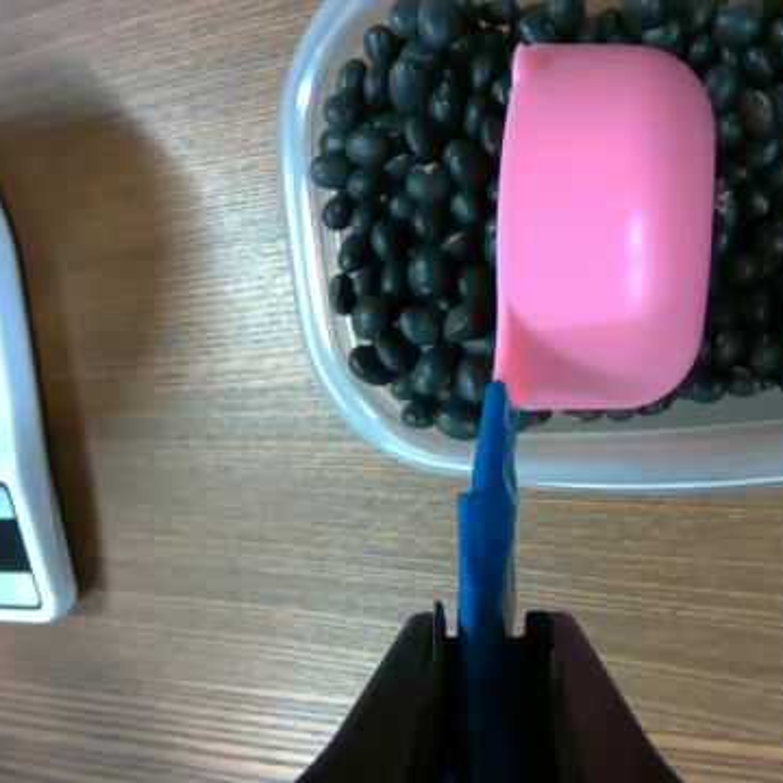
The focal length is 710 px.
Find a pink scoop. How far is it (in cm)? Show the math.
Location: (605, 188)
Endpoints: (499, 225), (710, 229)
Size in pixels = √((710 − 499)² + (229 − 225)²) = 211 px
Actual size ≈ 3.8 cm
Depth = focal length × actual size / size in pixels = 710 × 3.8 / 211 = 12.8 cm
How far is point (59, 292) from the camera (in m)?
0.285
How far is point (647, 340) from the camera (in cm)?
12.8
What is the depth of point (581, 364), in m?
0.129
